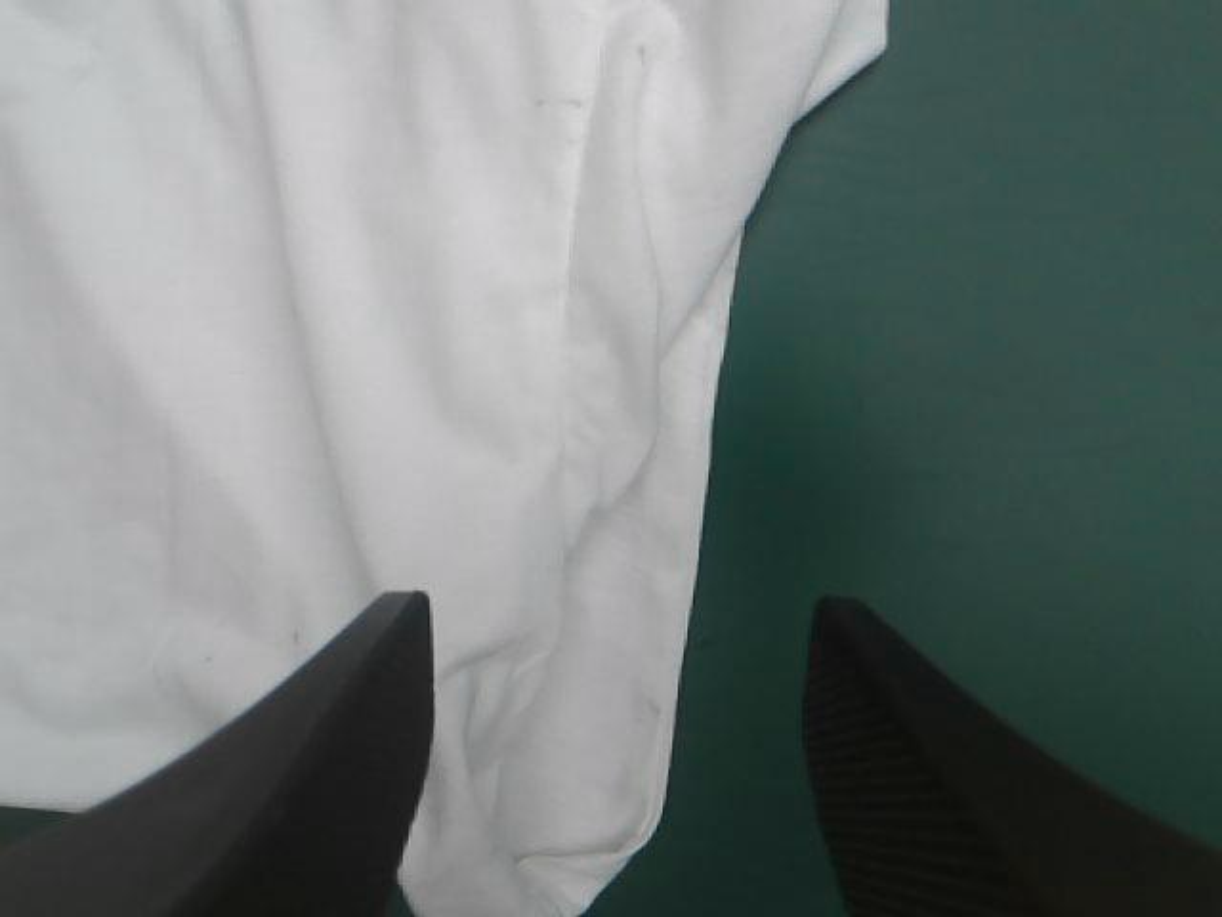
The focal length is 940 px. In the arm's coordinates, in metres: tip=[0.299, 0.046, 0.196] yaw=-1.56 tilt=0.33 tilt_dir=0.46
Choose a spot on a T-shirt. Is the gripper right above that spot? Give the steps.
T-shirt: pixel (367, 276)
Going straight down, the gripper lands at: (679, 510)
Gap right in the picture ≈ -0.075 m
Gap up in the picture ≈ 0.057 m
Picture right, in the arm's axes = (cos(yaw), sin(yaw)) = (cos(-1.56), sin(-1.56)) = (0.011, -1.000)
Picture up, in the arm's axes = (-sin(yaw), cos(yaw)) = (1.000, 0.011)
Move = gap right × picture right + gap up × picture up = -0.075 × (0.011, -1.000) + 0.057 × (1.000, 0.011) = (0.056, 0.076) m
New position = tip + move = (0.299, 0.046) + (0.056, 0.076) = (0.355, 0.122) m
Length of the move = √(0.056² + 0.076²) = 0.094 m
Lined up (within 0.02 m)? 0.094 ≥ 0.02, so no
